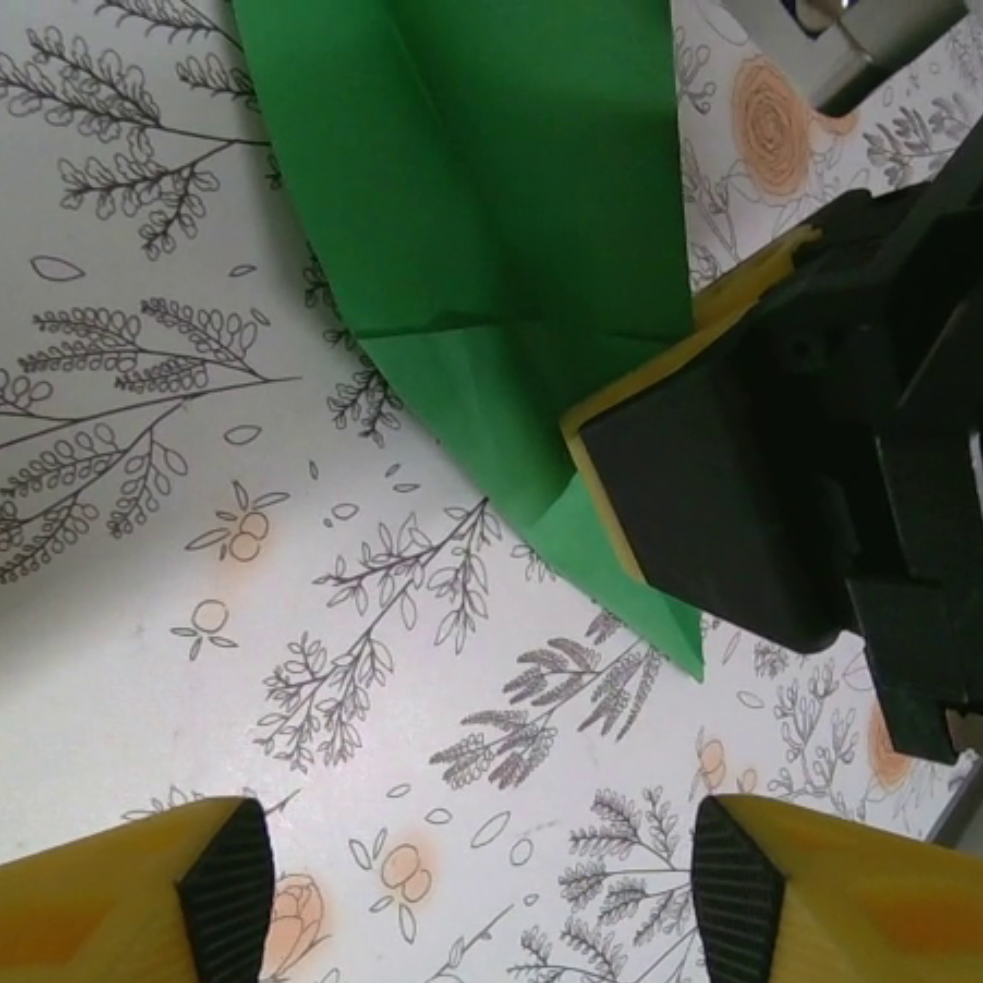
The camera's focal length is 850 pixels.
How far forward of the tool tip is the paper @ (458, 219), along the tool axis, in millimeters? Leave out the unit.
100
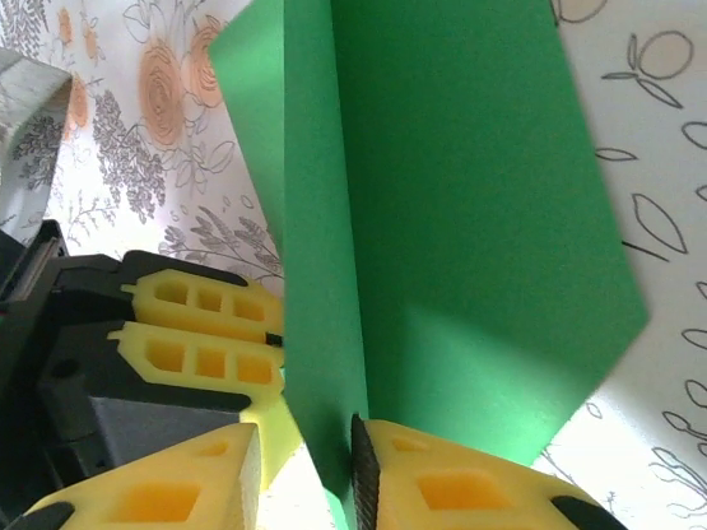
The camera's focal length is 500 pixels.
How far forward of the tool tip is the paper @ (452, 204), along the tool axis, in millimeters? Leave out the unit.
31
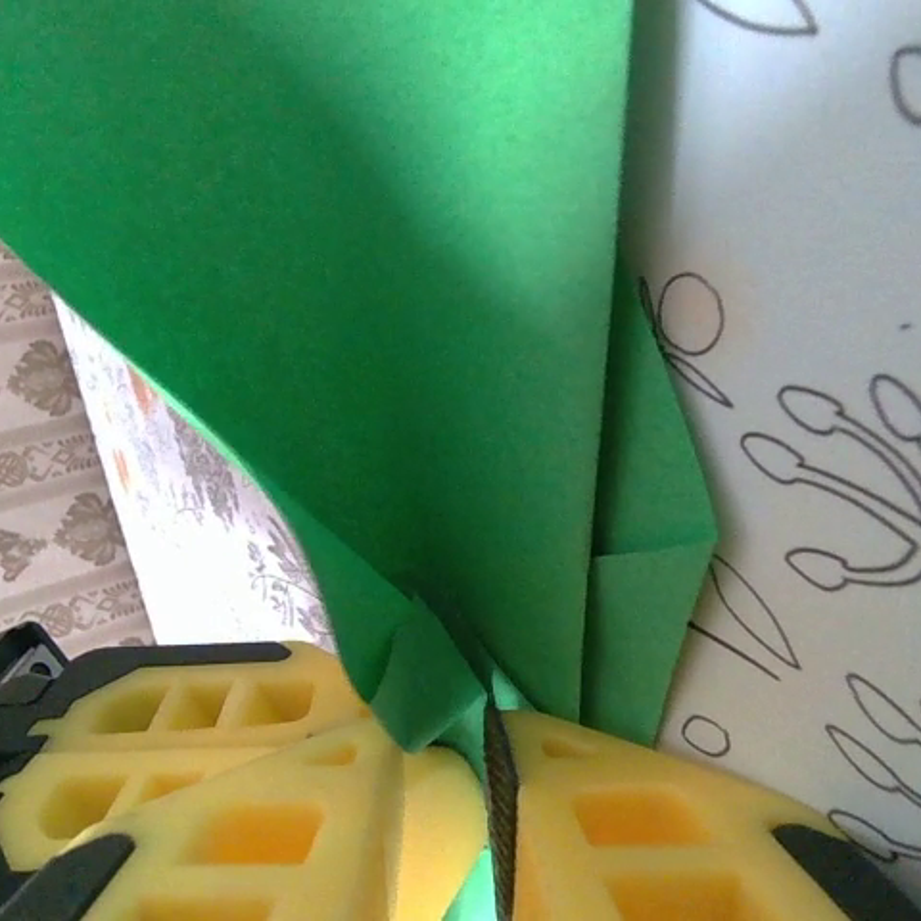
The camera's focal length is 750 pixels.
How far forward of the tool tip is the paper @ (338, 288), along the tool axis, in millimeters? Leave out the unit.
6
